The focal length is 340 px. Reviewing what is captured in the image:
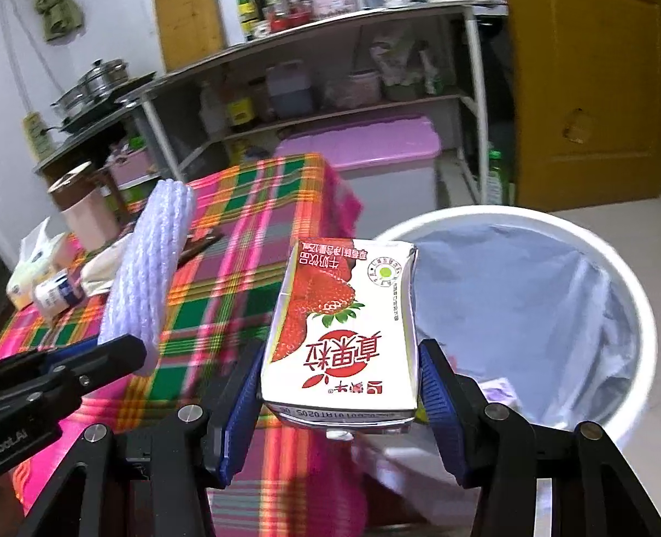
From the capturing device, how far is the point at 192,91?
116.4cm

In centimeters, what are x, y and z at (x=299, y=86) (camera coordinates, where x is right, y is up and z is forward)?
(-11.5, 65.9, 108.9)

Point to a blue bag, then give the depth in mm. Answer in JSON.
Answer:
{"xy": [516, 301], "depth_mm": 293}

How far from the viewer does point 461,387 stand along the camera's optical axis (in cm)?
8.7

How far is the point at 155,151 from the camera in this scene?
0.99 meters

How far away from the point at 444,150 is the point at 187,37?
47.01 inches

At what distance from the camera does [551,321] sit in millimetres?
263

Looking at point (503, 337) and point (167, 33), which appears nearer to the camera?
point (503, 337)

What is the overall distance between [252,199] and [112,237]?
27.1 cm

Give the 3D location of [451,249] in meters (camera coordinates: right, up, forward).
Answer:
(0.115, 0.018, 0.306)

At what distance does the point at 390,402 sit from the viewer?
0.10 meters

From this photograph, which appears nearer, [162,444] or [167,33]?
[162,444]

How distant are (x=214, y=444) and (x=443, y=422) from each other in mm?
59

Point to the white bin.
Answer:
[638, 311]

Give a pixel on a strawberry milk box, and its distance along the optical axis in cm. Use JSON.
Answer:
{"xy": [342, 333], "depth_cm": 11.3}

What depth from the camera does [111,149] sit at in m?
1.06

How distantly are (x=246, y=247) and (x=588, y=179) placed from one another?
3.880ft

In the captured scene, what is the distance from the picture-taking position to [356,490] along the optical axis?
0.727ft

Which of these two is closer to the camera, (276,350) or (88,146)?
(276,350)

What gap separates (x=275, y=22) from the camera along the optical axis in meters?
0.79
